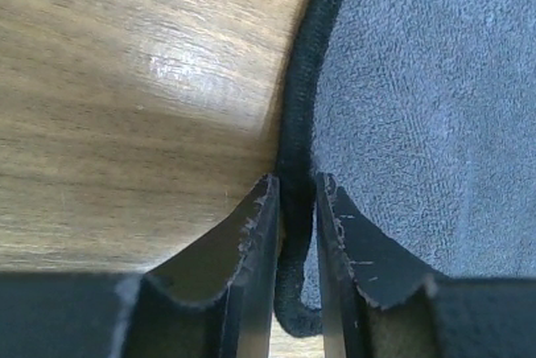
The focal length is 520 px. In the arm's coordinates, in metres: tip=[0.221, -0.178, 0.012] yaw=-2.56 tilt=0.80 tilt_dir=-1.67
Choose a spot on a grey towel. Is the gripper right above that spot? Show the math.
Grey towel: at (502, 98)
Spot straight below the gripper: (289, 175)
Offset right in the image ≈ 0.091 m
Offset up in the image ≈ 0.009 m
Image right, in the arm's axes = (cos(yaw), sin(yaw)) = (cos(-2.56), sin(-2.56)) = (-0.836, -0.549)
Image up, in the arm's axes = (-sin(yaw), cos(yaw)) = (0.549, -0.836)
Move = offset right × image right + offset up × image up = 0.091 × (-0.836, -0.549) + 0.009 × (0.549, -0.836) = (-0.071, -0.057) m
Goal = tip + move = (0.221, -0.178) + (-0.071, -0.057) = (0.150, -0.235) m
Distance to move = √((-0.071)² + (-0.057)²) = 0.091 m
Lined up (within 0.02 m)? 0.091 ≥ 0.02, so no
